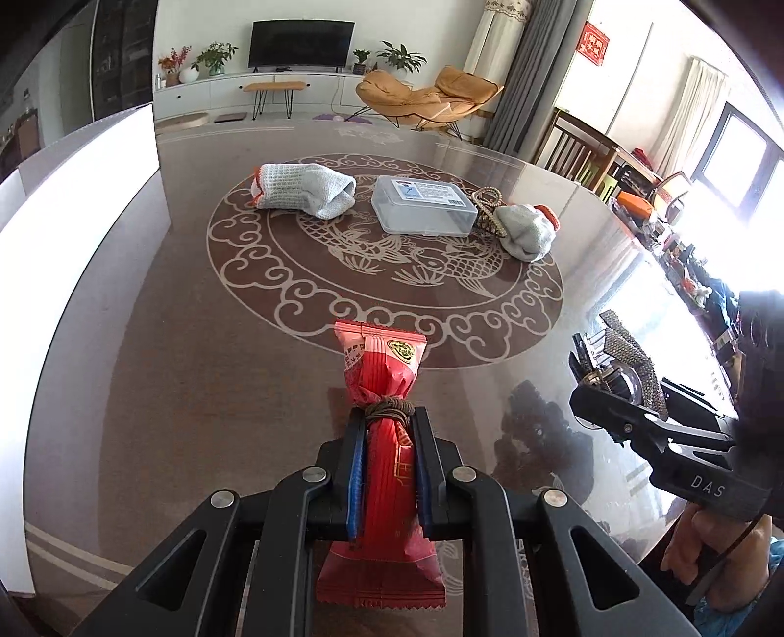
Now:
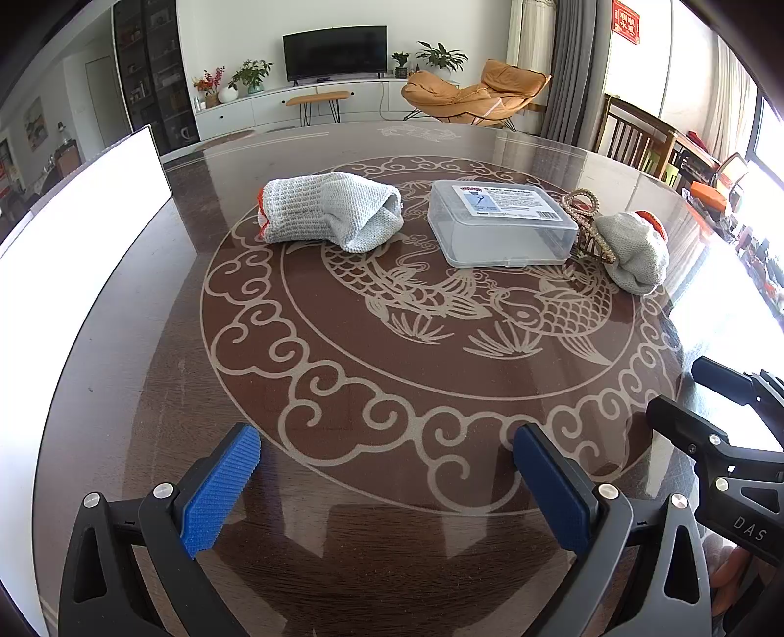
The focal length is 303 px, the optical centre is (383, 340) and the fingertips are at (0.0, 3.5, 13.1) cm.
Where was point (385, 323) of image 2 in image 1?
[341, 261]
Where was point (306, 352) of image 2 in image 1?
[290, 275]
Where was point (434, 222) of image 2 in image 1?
[376, 204]
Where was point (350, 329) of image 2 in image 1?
[319, 263]
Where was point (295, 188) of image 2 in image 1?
[284, 171]
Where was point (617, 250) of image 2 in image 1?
[509, 229]
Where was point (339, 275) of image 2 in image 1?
[310, 232]
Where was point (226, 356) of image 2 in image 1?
[232, 277]
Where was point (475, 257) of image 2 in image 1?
[402, 227]
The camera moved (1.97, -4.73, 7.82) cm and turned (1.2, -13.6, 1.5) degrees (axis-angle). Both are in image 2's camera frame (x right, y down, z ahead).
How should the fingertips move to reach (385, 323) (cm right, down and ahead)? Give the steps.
In image 1: (341, 261)
Lens distortion: small
With the camera's turn undone = (341, 261) rotated by (-1.2, 13.6, -1.5) degrees = (411, 268)
Disparity in y = 268 - 323 = -55 px
Pixels from centre = 268 - 340 = -72 px
Depth = (focal length * move down - pixels from centre * move ahead) / disparity = (303 * (-4.73) - (-72) * 7.82) / (-55) = (-1433.19 - (-563.04)) / (-55) = -870.15 / (-55) = 15.8 cm
Right of the camera = (x - centre x) * depth / focal length = (385 - 383) * 15.8 / 303 = 0.1 cm
Down from the camera = (y - centre y) * depth / focal length = (323 - 340) * 15.8 / 303 = -0.9 cm
From the fingertips = (right, down, depth) - fingertips = (0.1, -0.9, 15.8) - (0.0, 3.5, 13.1) = (0.1, -4.4, 2.7) cm
Between the fingers? no
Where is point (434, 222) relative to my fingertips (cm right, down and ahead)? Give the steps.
In image 1: (376, 204)
Lens distortion: too large to triangulate
Depth by eye ≈ 18.4 cm
Right of the camera ≈ 3.3 cm
Down from the camera ≈ -7.6 cm
From the fingertips = (right, down, depth) - fingertips = (3.3, -7.6, 18.4) - (0.0, 3.5, 13.1) = (3.3, -11.1, 5.3) cm
Between the fingers? no
